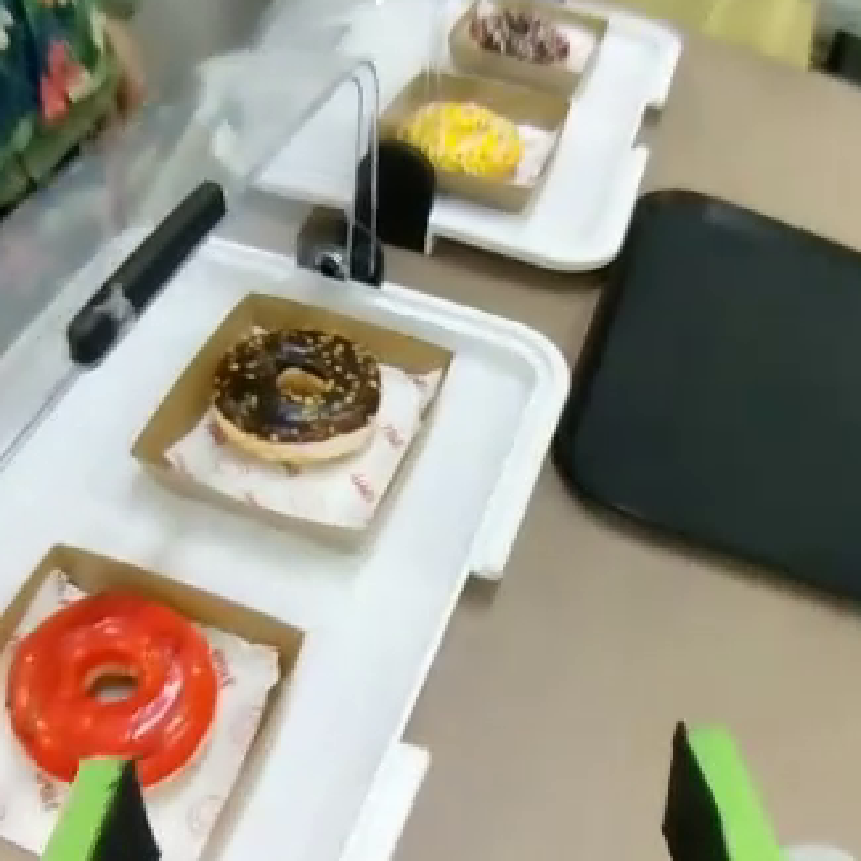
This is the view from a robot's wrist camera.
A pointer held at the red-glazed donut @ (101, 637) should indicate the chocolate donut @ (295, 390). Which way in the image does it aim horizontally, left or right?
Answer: right
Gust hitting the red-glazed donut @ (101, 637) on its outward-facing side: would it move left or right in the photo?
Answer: right
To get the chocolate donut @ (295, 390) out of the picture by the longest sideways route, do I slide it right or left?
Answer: right
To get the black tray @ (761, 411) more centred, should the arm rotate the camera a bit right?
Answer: yes
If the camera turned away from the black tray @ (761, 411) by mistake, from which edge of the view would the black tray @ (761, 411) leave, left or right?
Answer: right
